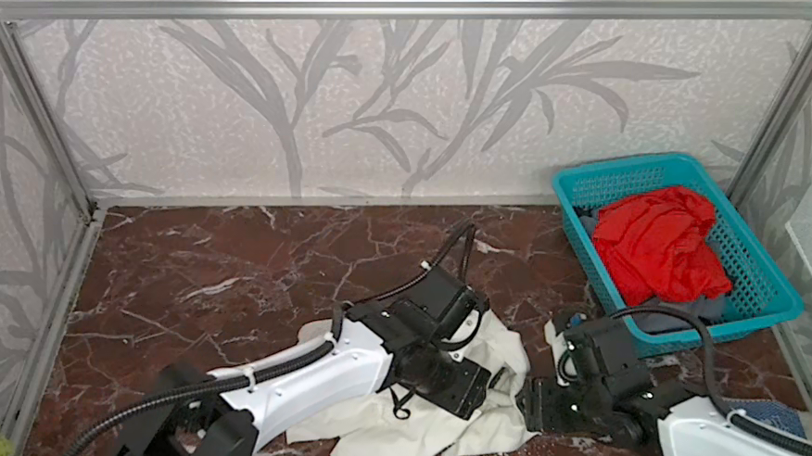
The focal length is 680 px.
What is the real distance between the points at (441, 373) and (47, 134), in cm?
78.1
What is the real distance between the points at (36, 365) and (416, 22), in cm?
79.3
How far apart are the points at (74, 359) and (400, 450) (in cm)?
51.7
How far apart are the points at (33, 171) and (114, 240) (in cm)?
16.8
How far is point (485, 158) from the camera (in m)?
1.23
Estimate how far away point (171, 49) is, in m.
1.05
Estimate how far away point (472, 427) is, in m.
0.93
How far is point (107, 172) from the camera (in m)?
1.23
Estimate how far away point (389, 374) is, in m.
0.65
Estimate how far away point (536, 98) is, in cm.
113.2
